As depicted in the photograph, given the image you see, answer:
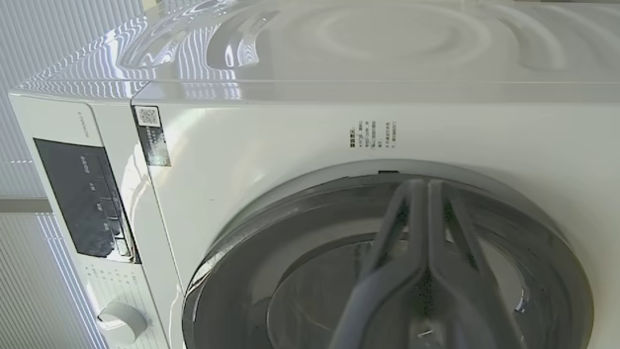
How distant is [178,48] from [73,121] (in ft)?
0.448

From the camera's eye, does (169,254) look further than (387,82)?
Yes

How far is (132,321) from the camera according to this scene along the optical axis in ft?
2.105

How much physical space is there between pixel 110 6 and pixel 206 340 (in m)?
1.017

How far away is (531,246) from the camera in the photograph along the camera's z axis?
1.474 feet

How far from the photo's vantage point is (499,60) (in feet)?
1.604

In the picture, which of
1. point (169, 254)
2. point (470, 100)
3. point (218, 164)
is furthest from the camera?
point (169, 254)

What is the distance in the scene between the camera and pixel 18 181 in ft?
5.408

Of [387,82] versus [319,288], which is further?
[319,288]

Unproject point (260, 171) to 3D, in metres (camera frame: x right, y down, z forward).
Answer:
(-0.045, -0.004, 0.491)

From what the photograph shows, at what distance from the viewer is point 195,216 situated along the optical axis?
20.91 inches

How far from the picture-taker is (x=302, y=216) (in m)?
0.465

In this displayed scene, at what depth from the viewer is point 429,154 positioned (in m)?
0.456

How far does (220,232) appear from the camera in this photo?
53.9 centimetres

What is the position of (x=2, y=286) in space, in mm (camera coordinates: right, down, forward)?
(-1030, 371, 1912)

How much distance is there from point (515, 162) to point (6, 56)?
142.1 centimetres

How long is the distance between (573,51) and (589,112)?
128mm

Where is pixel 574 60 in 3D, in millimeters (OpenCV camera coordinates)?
(287, -122, 475)

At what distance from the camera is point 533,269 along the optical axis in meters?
0.475

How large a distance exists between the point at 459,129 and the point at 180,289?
361 mm

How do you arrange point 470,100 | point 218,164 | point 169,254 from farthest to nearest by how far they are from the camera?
point 169,254
point 218,164
point 470,100

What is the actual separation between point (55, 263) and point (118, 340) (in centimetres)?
129.5

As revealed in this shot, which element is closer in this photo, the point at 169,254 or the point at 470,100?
the point at 470,100
